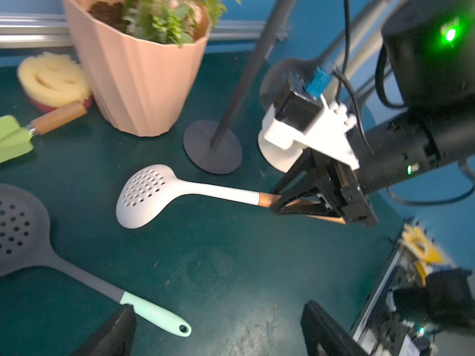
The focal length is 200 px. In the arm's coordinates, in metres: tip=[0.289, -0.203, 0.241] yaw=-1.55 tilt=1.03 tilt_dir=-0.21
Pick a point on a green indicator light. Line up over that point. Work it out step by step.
Green indicator light: at (449, 33)
Spot straight below the gripper: (162, 312)
Error right in the picture ≈ 0.121 m
Error up in the picture ≈ 0.141 m
Picture right, in the arm's axes = (cos(yaw), sin(yaw)) = (cos(-1.55), sin(-1.55)) = (0.021, -1.000)
Picture up, in the arm's axes = (-sin(yaw), cos(yaw)) = (1.000, 0.021)
Move = error right × picture right + error up × picture up = 0.121 × (0.021, -1.000) + 0.141 × (1.000, 0.021) = (0.144, -0.118) m
New position = tip + move = (0.289, -0.203) + (0.144, -0.118) = (0.433, -0.321) m
Distance to move = √(0.144² + (-0.118)²) = 0.186 m
Lined up before moving (within 0.02 m)? 0.186 ≥ 0.02, so no
